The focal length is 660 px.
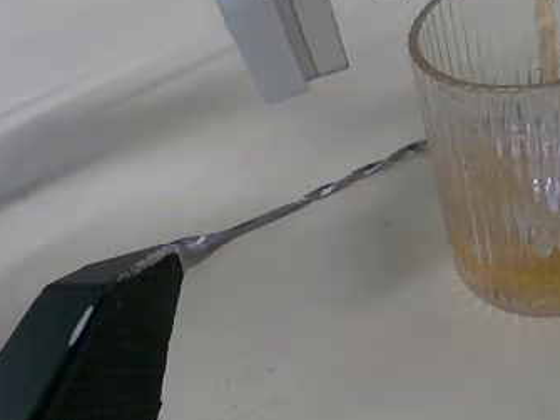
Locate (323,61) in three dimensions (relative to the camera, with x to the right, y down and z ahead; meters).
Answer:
(0.013, -0.042, 0.185)

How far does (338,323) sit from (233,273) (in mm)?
55

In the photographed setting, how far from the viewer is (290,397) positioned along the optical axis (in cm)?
22.2

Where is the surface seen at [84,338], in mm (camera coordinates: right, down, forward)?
(-20, 13, 70)

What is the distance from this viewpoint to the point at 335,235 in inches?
10.68

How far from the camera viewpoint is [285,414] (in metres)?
0.218

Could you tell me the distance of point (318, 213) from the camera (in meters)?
0.284

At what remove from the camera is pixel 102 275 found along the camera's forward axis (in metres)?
0.083

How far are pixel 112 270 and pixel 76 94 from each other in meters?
0.369

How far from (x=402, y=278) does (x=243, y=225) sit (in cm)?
8.0

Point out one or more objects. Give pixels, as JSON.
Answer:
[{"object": "ribbed glass", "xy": [535, 143]}]

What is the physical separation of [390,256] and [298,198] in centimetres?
5.8

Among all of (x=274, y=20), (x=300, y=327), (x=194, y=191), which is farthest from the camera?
(x=194, y=191)

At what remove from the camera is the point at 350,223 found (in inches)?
10.78

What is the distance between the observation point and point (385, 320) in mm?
234

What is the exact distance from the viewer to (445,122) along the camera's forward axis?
0.604 feet

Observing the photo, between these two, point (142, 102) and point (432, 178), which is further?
point (142, 102)

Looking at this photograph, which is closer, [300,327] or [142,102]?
[300,327]
